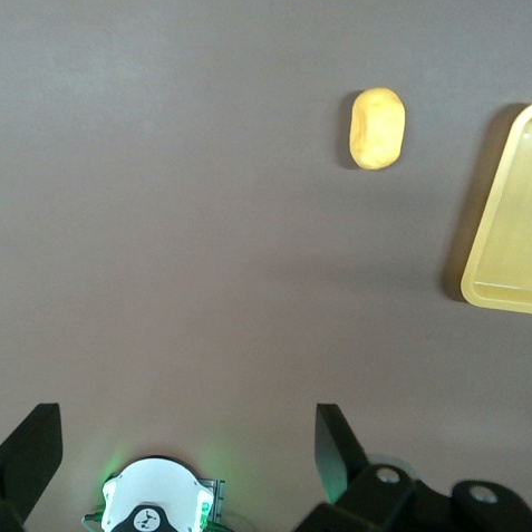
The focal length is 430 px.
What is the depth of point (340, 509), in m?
0.09
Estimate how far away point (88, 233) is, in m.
0.61
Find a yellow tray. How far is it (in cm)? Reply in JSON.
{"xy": [519, 259], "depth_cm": 57.8}
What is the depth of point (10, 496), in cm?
11.4
